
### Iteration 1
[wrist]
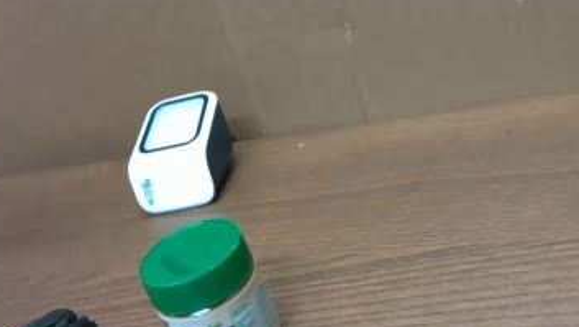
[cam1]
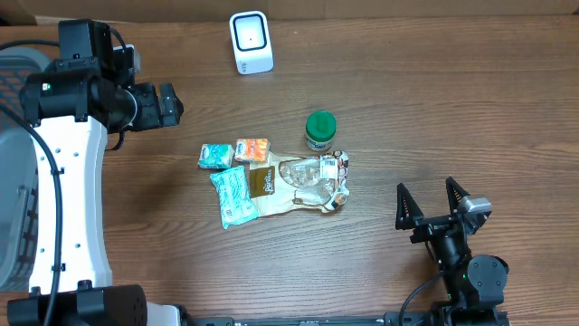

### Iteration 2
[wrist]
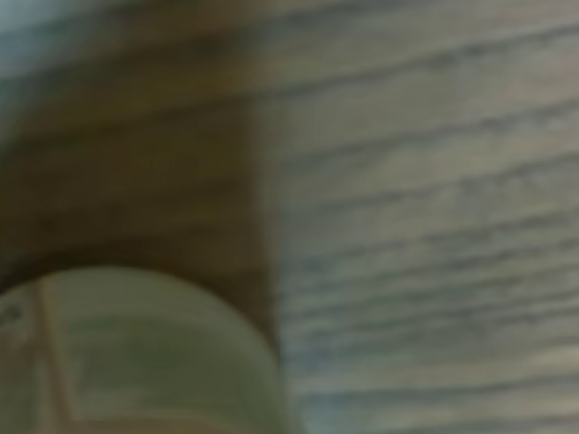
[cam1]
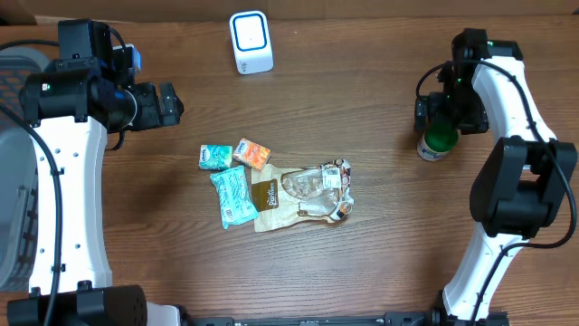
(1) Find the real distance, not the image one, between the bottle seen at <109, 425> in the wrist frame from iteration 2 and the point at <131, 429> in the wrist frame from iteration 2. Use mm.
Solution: 3 mm
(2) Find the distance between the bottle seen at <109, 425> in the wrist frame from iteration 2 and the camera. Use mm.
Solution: 100 mm
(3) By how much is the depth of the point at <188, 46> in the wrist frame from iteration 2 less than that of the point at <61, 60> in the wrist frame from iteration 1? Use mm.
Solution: 635 mm
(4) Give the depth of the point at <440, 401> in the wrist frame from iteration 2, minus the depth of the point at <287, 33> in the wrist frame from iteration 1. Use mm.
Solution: -464 mm
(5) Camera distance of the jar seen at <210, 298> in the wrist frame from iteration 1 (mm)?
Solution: 323 mm
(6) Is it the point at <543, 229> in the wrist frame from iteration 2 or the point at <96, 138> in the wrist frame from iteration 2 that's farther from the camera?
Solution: the point at <543, 229> in the wrist frame from iteration 2
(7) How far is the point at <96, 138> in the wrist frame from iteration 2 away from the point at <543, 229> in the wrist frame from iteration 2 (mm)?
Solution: 78 mm
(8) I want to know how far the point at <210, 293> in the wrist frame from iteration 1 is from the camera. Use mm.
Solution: 322 mm
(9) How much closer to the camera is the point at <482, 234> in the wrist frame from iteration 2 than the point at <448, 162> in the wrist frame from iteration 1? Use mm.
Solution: 347 mm
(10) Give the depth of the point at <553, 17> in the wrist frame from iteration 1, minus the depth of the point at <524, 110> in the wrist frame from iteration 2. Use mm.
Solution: 369 mm
